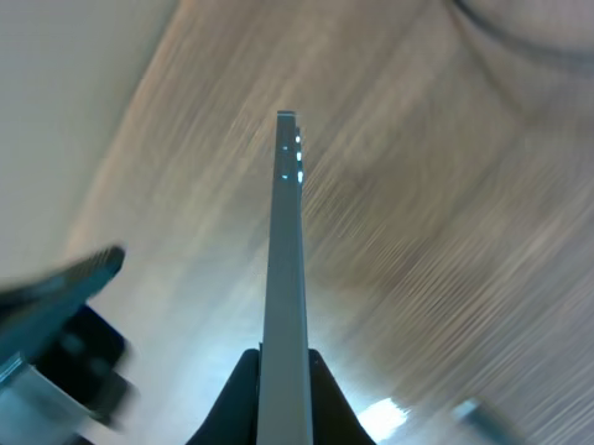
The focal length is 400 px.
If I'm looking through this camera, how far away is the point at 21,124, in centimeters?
36.4 centimeters.
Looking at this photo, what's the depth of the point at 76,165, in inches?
16.9 inches.
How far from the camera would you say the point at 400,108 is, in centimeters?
27.3 centimeters.
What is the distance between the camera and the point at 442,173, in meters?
0.256 meters.
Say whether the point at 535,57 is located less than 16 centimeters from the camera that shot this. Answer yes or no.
No.
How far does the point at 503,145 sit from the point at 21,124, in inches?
15.8 inches.
